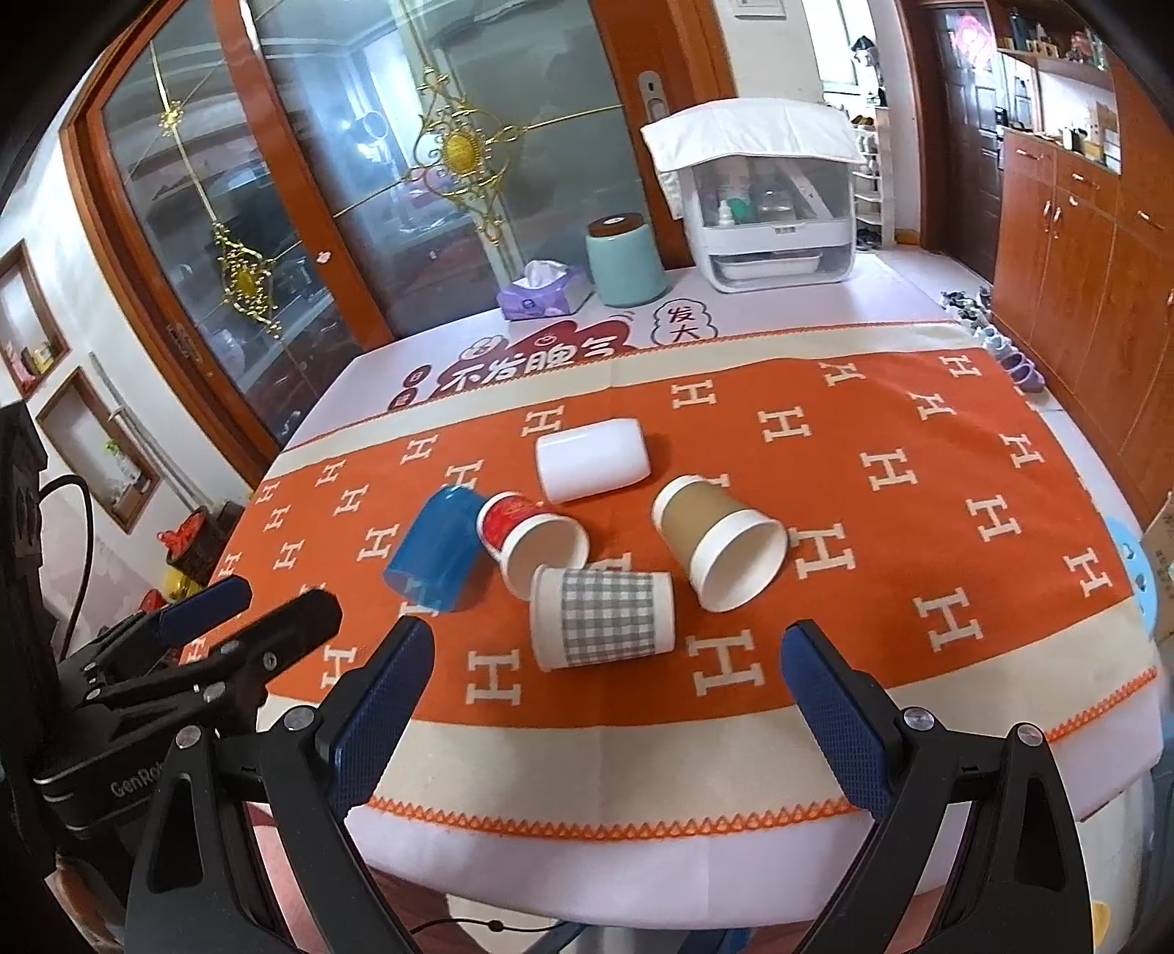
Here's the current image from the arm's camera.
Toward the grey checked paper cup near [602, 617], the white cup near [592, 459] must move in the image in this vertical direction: down.
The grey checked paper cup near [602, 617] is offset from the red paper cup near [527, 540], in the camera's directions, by 56 millimeters right, 44 millimeters down and 55 millimeters back.
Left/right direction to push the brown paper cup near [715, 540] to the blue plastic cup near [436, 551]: left.
